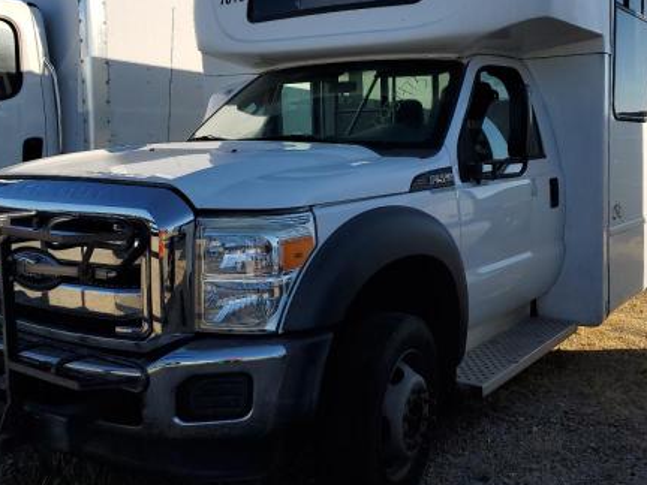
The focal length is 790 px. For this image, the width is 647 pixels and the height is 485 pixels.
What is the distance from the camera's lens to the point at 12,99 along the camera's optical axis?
619cm

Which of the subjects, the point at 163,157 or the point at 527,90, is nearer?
the point at 163,157

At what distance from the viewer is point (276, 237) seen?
2.91 meters

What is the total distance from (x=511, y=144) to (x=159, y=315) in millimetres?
2472

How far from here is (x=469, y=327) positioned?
417 centimetres

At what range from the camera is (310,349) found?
2933 mm

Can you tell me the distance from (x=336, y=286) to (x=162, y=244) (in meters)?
0.66

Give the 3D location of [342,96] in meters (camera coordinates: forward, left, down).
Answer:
(4.40, -0.11, -0.82)

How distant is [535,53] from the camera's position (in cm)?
481

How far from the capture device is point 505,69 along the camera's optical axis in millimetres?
4539

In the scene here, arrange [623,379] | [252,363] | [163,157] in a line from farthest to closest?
[623,379] → [163,157] → [252,363]

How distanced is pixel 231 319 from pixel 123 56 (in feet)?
13.7

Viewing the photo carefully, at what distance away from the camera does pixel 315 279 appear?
9.73 feet

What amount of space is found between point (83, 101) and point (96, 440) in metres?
3.96

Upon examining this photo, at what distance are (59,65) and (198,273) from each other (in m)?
4.19

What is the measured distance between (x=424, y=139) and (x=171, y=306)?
1.69 meters

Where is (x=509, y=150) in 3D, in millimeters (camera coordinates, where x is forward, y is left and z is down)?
(4471, -1072, -529)

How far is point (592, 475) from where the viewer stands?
390cm

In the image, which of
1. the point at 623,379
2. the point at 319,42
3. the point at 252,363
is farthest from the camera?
the point at 623,379

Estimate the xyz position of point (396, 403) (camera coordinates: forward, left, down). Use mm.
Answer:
(3426, -315, 695)

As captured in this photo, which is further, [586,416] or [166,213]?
[586,416]

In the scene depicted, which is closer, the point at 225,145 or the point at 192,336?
the point at 192,336

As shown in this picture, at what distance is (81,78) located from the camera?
626 cm
